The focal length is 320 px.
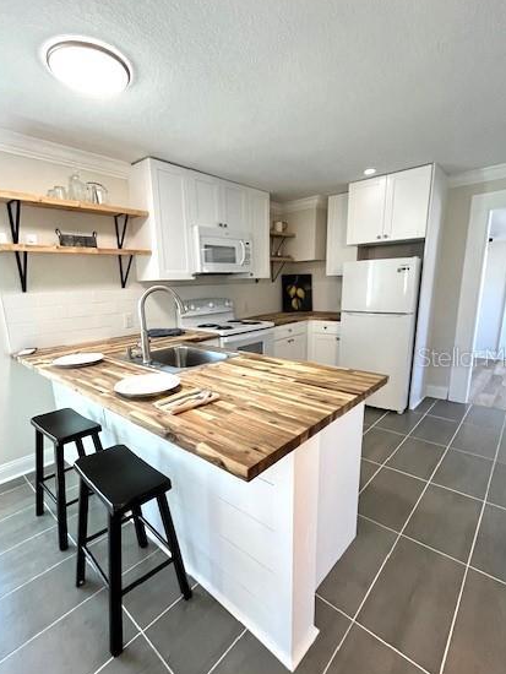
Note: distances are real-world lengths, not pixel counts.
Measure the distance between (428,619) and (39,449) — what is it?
6.81 ft

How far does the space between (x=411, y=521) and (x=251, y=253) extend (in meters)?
2.81

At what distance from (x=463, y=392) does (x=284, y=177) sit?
2.96 meters

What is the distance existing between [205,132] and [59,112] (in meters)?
0.88

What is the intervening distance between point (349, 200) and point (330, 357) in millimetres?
1723

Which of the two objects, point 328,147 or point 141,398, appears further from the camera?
point 328,147

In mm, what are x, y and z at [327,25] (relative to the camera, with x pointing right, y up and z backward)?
(290, 1227, -1361)

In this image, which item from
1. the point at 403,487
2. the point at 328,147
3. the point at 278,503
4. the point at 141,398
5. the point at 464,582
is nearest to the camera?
the point at 278,503

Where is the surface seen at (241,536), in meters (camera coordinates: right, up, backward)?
(-0.04, -0.75, -1.15)

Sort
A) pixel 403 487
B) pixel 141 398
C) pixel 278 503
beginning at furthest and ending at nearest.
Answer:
1. pixel 403 487
2. pixel 141 398
3. pixel 278 503

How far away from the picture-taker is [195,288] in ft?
11.1

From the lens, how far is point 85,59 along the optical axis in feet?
4.64

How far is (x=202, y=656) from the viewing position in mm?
1103

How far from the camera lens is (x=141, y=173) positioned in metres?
2.64

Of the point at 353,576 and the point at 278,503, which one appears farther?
the point at 353,576

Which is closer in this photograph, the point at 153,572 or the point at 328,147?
the point at 153,572

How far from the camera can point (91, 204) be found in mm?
2224

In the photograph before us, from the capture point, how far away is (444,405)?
3507mm

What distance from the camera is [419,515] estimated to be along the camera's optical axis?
185 centimetres

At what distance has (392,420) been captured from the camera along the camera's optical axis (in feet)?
10.2

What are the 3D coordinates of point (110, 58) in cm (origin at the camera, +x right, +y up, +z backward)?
(-62, 120, -143)

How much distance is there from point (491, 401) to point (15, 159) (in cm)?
489

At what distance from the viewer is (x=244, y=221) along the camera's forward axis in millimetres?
3495
